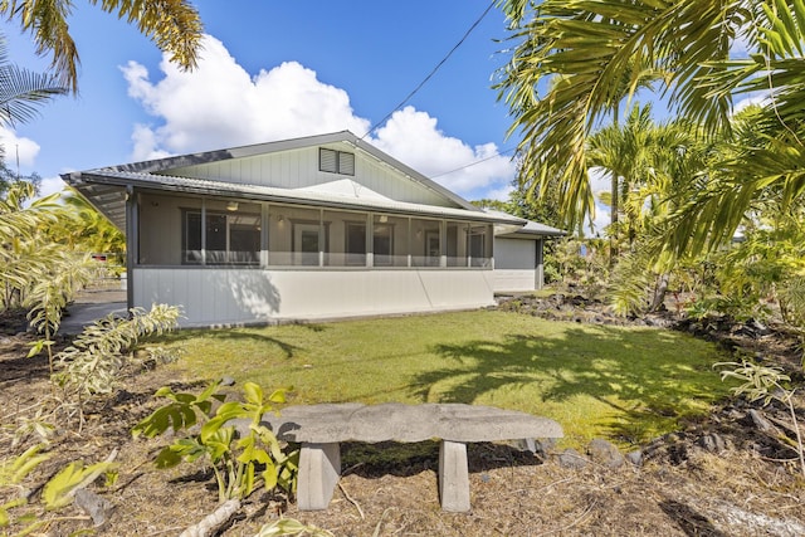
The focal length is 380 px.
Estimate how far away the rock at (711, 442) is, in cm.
282.2
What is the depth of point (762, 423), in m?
3.021
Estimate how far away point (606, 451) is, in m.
2.828
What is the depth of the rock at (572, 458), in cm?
272.1
